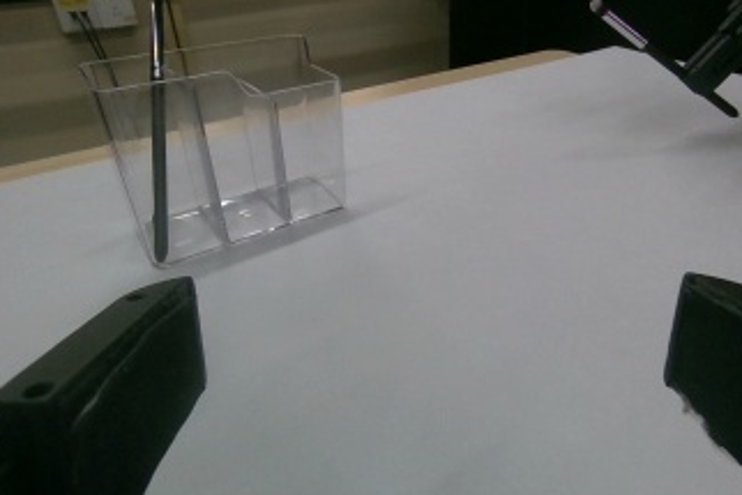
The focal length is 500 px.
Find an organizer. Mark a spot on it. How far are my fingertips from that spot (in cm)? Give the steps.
Where the fingertips would meet: pixel (428, 295), depth ≈ 11.4 cm
Organizer: pixel (254, 150), depth ≈ 27.9 cm
Forward = object depth - fingertip depth = 27.9 - 11.4 = 16.5 cm
Right of the fingertips ≈ -8.3 cm
Down from the fingertips ≈ -7.0 cm
Straight-line distance = sqrt(forward^2 + right^2 + down^2) = sqrt(16.5^2 + (-8.3)^2 + (-7.0)^2) = 19.8 cm
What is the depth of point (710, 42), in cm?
38.6
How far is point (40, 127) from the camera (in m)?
1.283
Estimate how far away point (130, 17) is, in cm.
126.4
